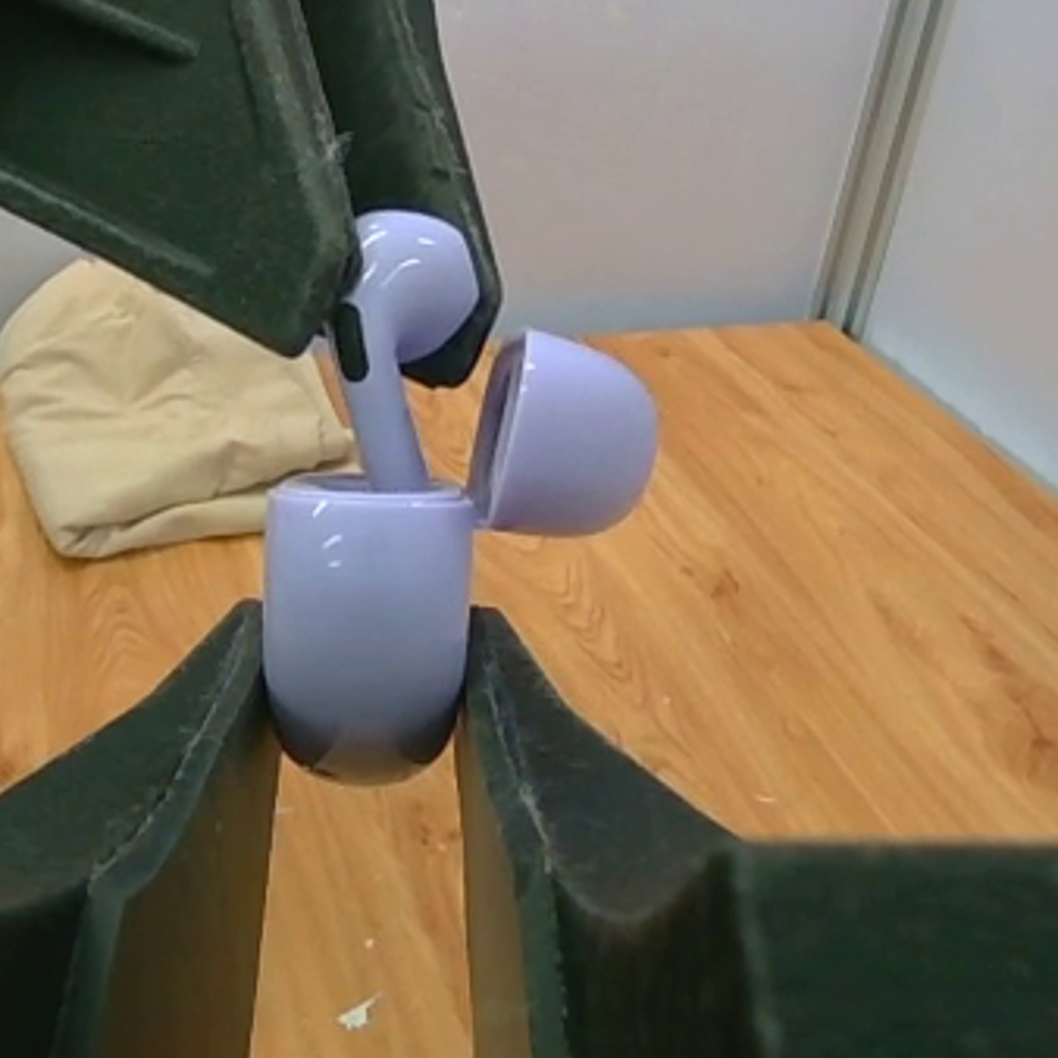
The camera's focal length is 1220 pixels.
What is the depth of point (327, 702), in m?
0.112
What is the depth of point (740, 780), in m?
0.499
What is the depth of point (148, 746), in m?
0.098
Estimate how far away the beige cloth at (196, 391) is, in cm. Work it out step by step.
Actual size ≈ 18.0 cm
Edge pixels: (8, 423), (316, 371)
Size in pixels = √((316 - 8)² + (423 - 371)²) = 312 px
Distance = focal length × actual size / size in pixels = 1220 × 18.0 / 312 = 70.4 cm
